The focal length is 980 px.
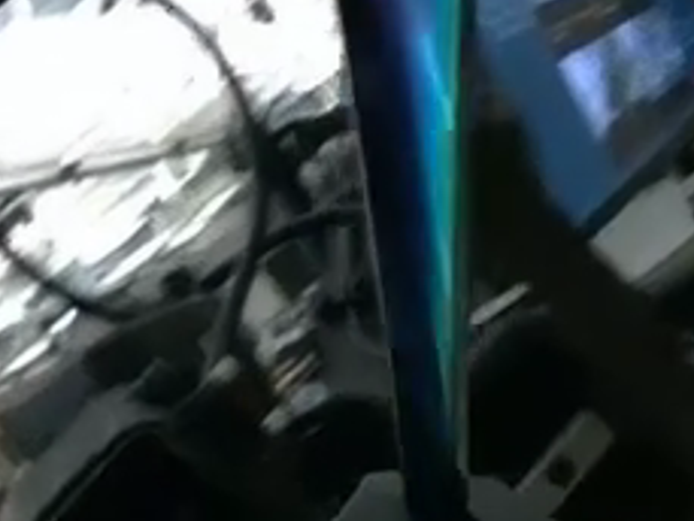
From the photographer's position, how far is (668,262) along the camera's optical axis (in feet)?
3.33

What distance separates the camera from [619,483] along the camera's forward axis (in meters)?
0.21

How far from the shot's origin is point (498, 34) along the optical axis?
1005 millimetres

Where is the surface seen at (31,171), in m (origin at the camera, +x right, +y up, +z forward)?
(-1.498, 0.418, 4.715)

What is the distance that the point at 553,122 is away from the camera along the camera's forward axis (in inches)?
39.99

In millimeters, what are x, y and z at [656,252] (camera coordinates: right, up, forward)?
(332, 7, 1059)

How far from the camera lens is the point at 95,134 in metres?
4.78

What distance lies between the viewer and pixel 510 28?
1.03m

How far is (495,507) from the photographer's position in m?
0.09

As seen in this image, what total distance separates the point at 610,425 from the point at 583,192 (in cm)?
81.2

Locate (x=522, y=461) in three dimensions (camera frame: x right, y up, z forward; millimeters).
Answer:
(40, -46, 221)

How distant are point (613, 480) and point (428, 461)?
13.8cm

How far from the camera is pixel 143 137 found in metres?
4.86

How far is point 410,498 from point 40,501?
141 mm

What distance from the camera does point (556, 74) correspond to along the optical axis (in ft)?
3.48
